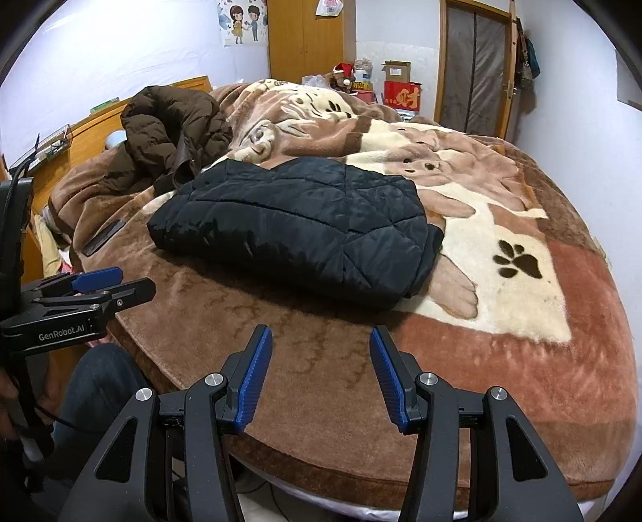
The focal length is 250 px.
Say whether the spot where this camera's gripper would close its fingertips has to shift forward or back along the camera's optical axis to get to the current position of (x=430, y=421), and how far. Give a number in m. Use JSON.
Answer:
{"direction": "back", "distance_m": 0.076}

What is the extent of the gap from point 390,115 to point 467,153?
523 mm

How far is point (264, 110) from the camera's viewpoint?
755 millimetres

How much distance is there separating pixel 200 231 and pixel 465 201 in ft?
1.931

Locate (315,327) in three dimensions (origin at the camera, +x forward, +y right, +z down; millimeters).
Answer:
(322, -5, 76)

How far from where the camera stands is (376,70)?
2.009m

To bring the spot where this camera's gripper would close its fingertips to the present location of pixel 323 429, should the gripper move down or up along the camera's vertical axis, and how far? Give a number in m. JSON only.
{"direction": "down", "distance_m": 0.132}

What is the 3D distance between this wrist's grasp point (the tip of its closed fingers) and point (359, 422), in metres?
0.163

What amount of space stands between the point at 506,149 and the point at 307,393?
1.158 meters

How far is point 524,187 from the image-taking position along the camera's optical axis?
55.3cm

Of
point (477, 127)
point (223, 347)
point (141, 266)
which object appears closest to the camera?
point (223, 347)

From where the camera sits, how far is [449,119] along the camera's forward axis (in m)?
2.302

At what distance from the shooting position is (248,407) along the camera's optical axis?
0.070 m

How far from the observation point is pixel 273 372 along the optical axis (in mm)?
275

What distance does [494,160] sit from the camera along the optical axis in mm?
662

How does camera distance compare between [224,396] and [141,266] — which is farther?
[141,266]

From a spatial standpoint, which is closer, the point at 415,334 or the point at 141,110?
the point at 415,334

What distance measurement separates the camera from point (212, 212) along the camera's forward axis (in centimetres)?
35.8

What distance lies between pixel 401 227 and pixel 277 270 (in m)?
0.185

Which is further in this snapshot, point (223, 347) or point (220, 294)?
point (220, 294)

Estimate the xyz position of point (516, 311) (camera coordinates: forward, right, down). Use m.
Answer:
(0.306, 0.323, 0.069)

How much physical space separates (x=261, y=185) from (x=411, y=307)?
298 millimetres

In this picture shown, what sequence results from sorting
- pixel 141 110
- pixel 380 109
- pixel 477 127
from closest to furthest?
1. pixel 141 110
2. pixel 380 109
3. pixel 477 127

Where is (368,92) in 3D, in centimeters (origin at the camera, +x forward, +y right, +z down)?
(207.1, 51.8, -186.5)

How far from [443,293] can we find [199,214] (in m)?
0.415

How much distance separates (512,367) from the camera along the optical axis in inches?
9.71

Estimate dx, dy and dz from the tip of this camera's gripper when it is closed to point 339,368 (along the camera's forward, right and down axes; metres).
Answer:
(0.146, 0.022, 0.080)
